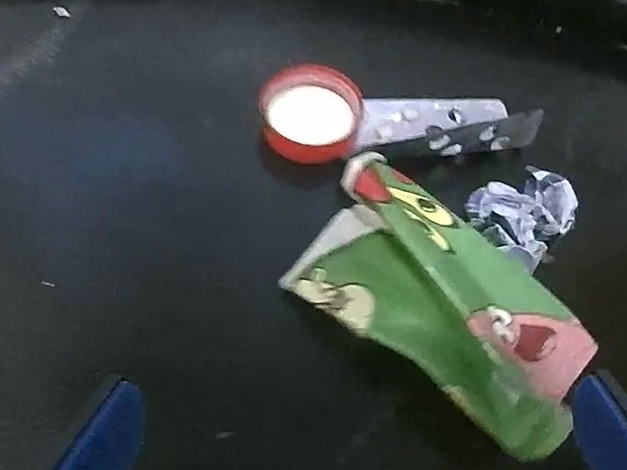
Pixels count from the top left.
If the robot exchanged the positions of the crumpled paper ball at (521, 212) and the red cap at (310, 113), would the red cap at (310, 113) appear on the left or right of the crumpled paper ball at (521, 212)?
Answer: right
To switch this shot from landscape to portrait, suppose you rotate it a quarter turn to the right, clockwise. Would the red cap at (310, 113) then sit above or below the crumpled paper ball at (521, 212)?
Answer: above
